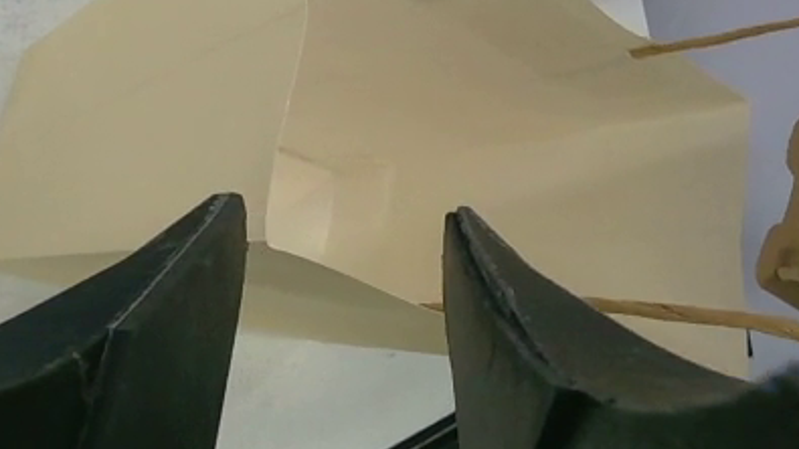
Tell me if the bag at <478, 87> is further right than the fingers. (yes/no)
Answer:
yes
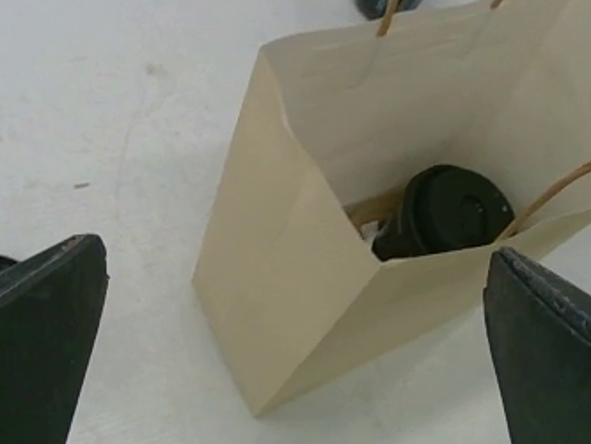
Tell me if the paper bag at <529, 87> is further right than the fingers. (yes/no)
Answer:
yes
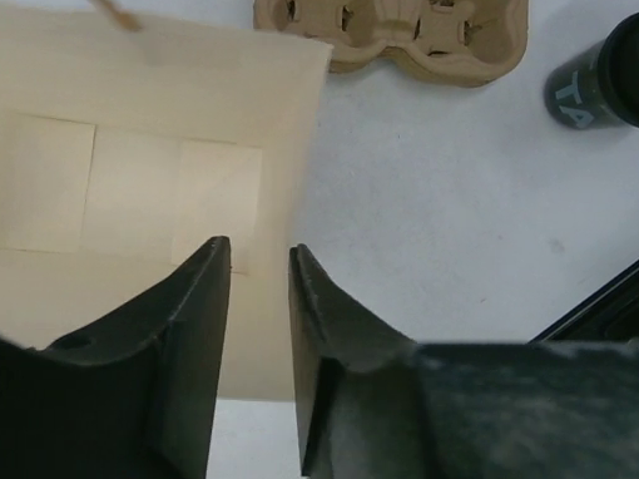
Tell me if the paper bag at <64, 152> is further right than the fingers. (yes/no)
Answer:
no
